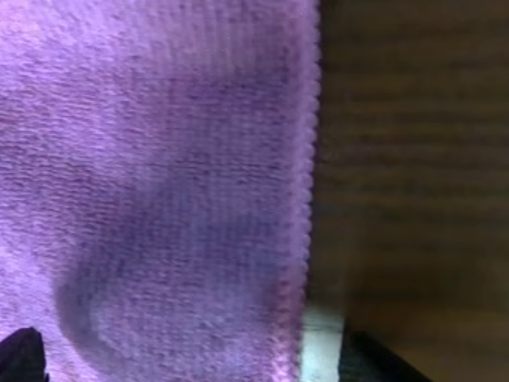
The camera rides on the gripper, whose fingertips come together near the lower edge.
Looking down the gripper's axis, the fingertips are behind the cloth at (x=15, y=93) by 0.030 meters.
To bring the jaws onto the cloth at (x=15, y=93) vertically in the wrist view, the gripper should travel 0.047 meters up.
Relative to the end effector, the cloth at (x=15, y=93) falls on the left.
